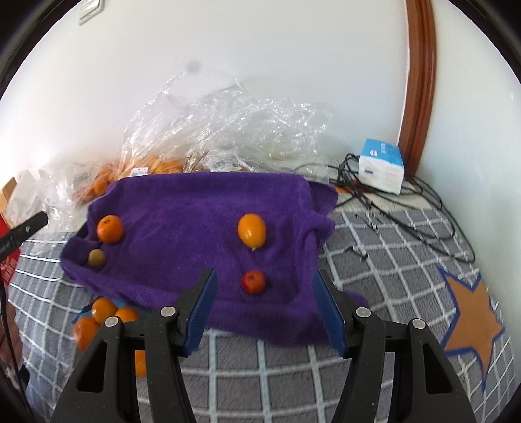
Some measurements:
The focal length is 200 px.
Input: Which of the small olive-brown fruit at (96, 257) or the oval orange fruit at (252, 230) does not have the other one to its right, from the camera's view?
Output: the oval orange fruit
Input: If one person said the small olive-brown fruit at (96, 257) is left of the small red fruit at (253, 282) and another said the small red fruit at (253, 282) is left of the small olive-brown fruit at (96, 257), which claim would be wrong, the first claim or the second claim?
Output: the second claim
